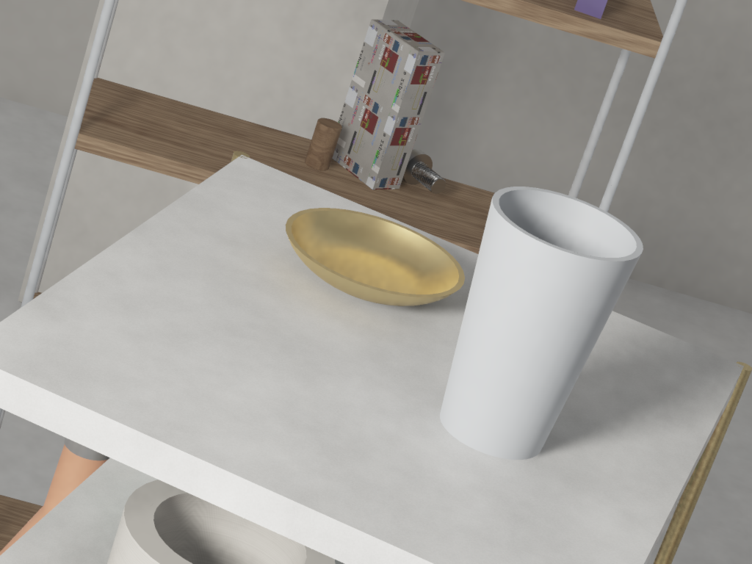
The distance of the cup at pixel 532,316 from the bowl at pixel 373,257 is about 7.8 inches.
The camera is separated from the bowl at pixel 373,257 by 46.9 inches.
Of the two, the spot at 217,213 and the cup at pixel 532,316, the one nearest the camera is the cup at pixel 532,316.
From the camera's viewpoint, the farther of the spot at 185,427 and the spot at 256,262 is the spot at 256,262.
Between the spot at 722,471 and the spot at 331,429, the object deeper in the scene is the spot at 722,471.
